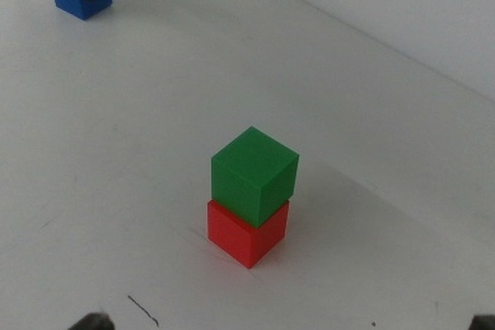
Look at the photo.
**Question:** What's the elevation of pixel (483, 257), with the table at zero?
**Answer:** 0.0 cm

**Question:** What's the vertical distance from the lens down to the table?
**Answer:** 41.4 cm

